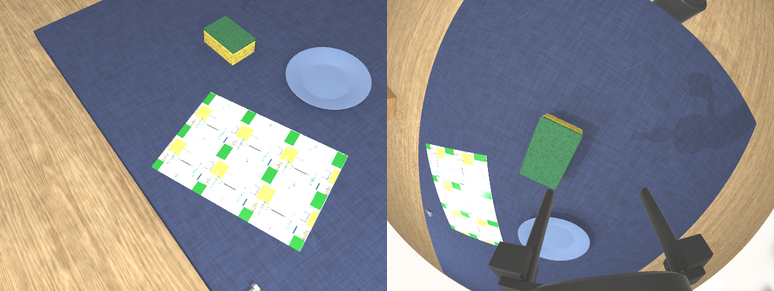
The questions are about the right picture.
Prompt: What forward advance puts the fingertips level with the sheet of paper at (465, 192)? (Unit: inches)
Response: About 5.6 in.

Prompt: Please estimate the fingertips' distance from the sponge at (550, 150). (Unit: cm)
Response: About 12.4 cm.

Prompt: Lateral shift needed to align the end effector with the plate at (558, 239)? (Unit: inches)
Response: Left by 2.8 in.

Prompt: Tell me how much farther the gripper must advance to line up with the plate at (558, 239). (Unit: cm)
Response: About 14.1 cm.

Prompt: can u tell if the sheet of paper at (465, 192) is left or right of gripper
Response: Left.

